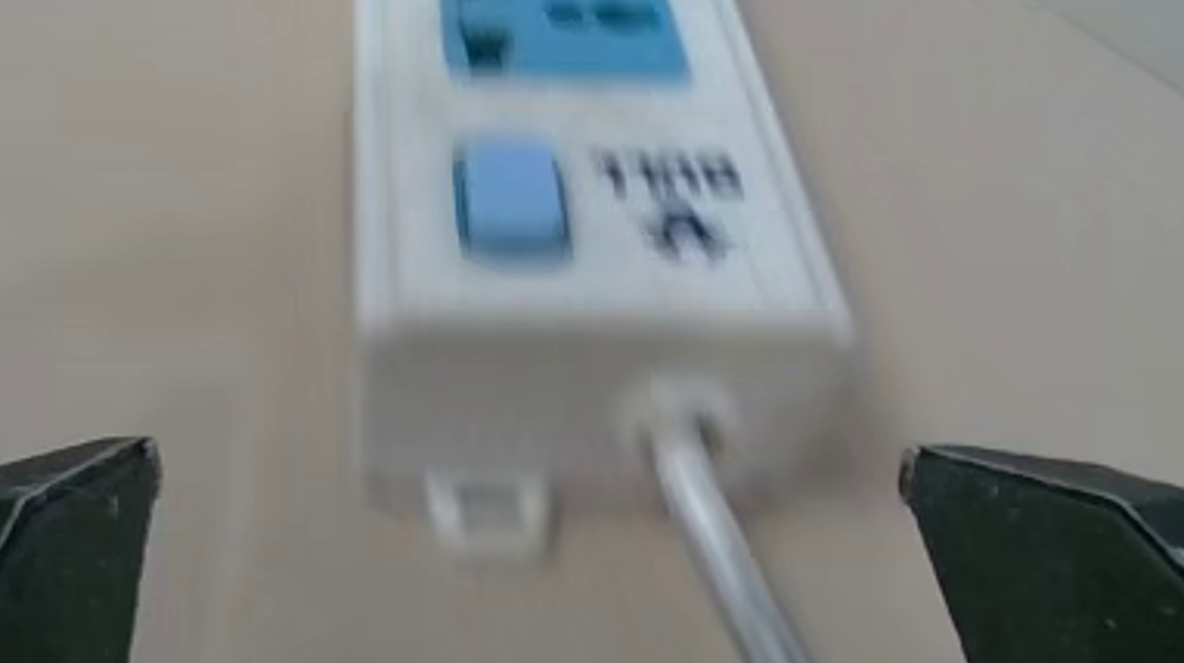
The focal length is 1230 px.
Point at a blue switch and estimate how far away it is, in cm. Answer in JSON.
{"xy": [503, 175], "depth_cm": 15.1}
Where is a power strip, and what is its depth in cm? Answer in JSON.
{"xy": [593, 258], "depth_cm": 14.7}
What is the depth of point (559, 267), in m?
0.145
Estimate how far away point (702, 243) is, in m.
0.150
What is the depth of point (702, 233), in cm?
15.2
